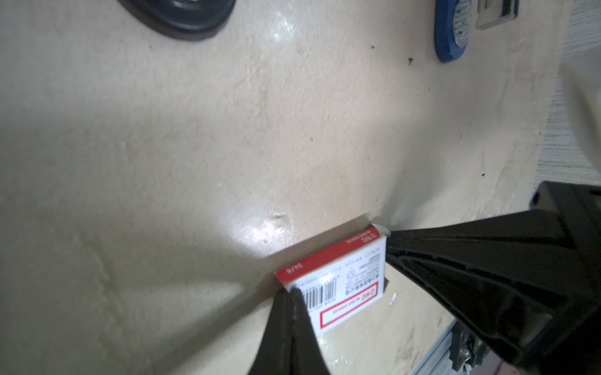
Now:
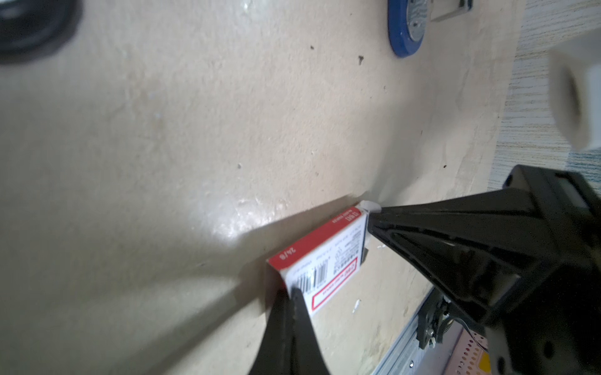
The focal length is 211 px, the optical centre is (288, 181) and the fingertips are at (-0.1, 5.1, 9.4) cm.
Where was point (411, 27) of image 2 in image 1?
[456, 34]
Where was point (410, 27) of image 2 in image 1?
[455, 35]
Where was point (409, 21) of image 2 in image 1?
[455, 29]
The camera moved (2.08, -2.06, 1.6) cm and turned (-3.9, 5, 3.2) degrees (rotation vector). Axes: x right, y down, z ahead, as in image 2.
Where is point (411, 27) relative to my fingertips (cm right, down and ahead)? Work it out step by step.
Match in image 1: (456, 34)
Lens distortion: small
With the camera's turn undone = (456, 34) rotated by (3.9, -5, -3.2) degrees = (427, 13)
Shift in x = 427 − 411 = 16 px
Pixels from centre = 427 − 288 = 139 px
Depth = (focal length × move right − pixels from centre × move ahead) ÷ shift = (211 × 2.08 − 139 × 1.6) ÷ 16 = (438.88 − 222.4) ÷ 16 = 216.48 ÷ 16 = 13.5 cm
Right of the camera ≈ 7.9 cm
Down from the camera ≈ -9.2 cm
Offset = (right, down, depth) − fingertips = (7.9, -9.2, 13.5) − (-0.1, 5.1, 9.4) = (8.0, -14.3, 4.1) cm
Would the fingertips close on that exact spot? no
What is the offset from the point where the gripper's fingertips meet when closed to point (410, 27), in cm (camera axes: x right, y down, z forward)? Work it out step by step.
Match in image 1: (455, 35)
Lens distortion: small
With the camera's turn undone = (455, 35) rotated by (3.9, -5, -3.2) degrees = (426, 14)
Shift in x = 426 − 410 = 16 px
Pixels from centre = 426 − 288 = 138 px
Depth = (focal length × move right − pixels from centre × move ahead) ÷ shift = (211 × 2.08 − 138 × 1.6) ÷ 16 = (438.88 − 220.8) ÷ 16 = 218.08 ÷ 16 = 13.6 cm
Right of the camera ≈ 7.9 cm
Down from the camera ≈ -9.3 cm
Offset = (right, down, depth) − fingertips = (7.9, -9.3, 13.6) − (-0.1, 5.1, 9.4) = (8.0, -14.4, 4.2) cm
Would the fingertips close on that exact spot? no
